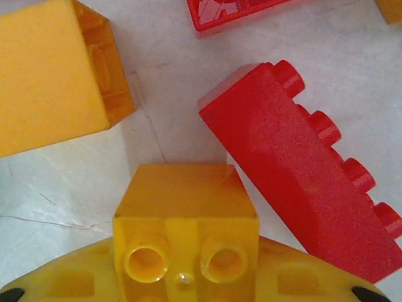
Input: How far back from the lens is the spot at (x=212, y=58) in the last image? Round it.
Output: Somewhere near 10 cm.
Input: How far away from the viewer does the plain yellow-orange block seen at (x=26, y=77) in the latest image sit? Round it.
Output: The camera is 7 cm from the plain yellow-orange block seen at (x=26, y=77) in the latest image.
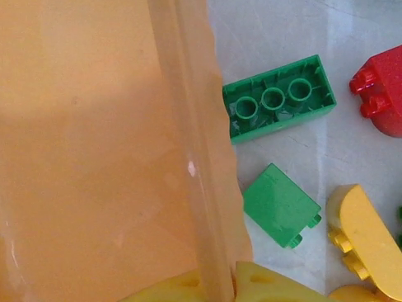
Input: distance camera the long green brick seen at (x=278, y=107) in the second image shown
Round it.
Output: The depth is 18 cm.
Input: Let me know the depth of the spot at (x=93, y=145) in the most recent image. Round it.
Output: Maybe 16 cm.
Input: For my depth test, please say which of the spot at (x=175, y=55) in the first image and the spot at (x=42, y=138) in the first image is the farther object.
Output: The spot at (x=175, y=55) in the first image is the more distant one.
